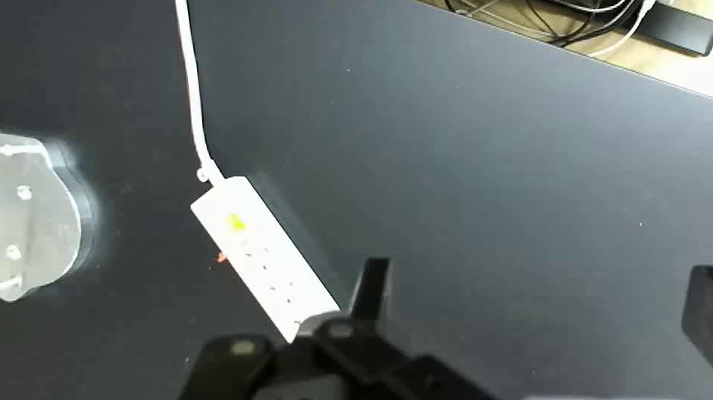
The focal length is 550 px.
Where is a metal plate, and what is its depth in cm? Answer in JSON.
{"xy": [20, 211], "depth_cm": 59.2}
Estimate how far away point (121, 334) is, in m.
0.623
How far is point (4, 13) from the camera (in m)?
0.579
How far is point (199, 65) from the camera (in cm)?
55.7
